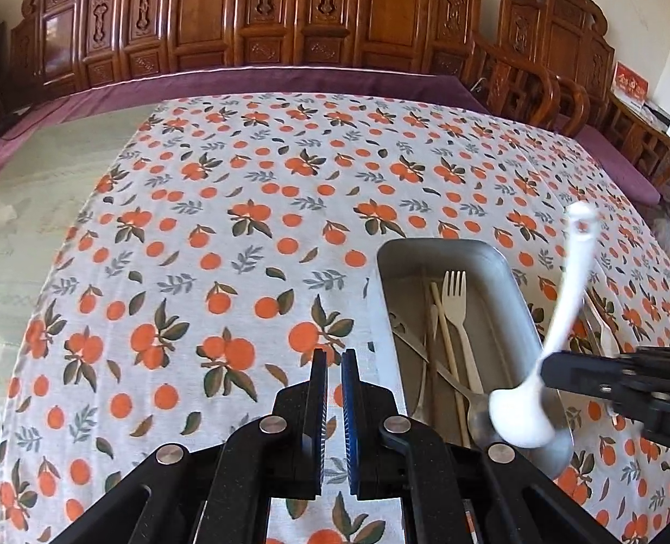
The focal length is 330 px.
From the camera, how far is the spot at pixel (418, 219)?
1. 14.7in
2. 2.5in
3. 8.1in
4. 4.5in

1.

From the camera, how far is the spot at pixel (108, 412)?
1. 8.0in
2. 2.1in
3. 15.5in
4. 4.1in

1.

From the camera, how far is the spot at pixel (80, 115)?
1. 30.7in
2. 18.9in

1.

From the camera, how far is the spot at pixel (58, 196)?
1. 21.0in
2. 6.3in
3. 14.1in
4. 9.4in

3.

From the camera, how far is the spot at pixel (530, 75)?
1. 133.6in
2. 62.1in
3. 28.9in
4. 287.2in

3.

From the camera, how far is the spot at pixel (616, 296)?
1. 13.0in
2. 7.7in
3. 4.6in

1.

